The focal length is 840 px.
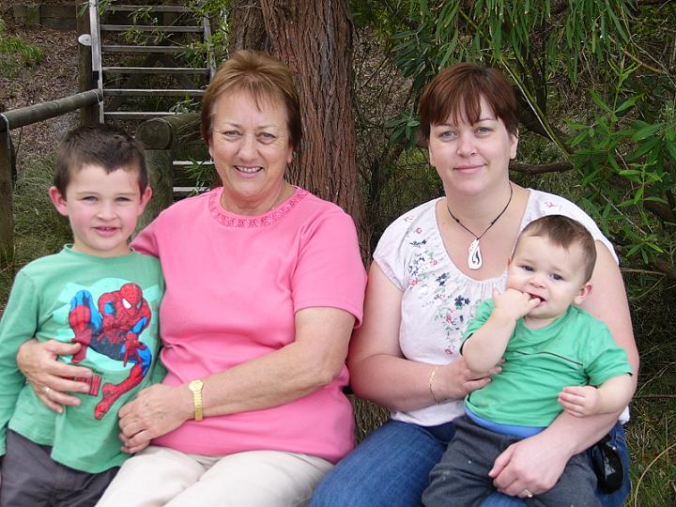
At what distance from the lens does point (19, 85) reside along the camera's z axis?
10.6 meters

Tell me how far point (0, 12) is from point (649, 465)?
10940 millimetres

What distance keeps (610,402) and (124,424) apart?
51.2 inches

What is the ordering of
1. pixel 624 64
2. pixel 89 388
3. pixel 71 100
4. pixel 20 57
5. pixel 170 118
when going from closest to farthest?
pixel 89 388, pixel 624 64, pixel 170 118, pixel 71 100, pixel 20 57

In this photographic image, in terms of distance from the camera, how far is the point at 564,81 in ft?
13.1

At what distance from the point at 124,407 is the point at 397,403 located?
2.58 feet

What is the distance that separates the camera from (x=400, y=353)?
8.57 feet

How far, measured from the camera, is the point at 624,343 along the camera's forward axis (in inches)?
89.7

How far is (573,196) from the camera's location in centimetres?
414

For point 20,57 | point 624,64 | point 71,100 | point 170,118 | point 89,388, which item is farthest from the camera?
point 20,57

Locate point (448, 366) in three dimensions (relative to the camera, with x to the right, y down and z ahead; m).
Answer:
(0.31, 0.32, 2.36)

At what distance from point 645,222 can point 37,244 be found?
4788 millimetres

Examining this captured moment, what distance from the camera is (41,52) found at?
10.8 m

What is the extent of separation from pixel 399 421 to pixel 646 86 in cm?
200

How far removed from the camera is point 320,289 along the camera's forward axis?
2377 millimetres

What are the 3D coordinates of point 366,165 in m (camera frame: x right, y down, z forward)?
(0.15, -0.46, 4.40)

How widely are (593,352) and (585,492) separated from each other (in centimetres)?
35

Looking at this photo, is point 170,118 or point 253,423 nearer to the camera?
point 253,423

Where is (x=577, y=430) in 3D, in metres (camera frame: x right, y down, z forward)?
(0.61, 0.45, 2.13)

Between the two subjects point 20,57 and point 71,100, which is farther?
point 20,57

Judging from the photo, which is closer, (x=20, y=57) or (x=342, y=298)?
(x=342, y=298)

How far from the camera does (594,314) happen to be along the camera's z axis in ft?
7.55

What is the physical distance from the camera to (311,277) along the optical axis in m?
2.40
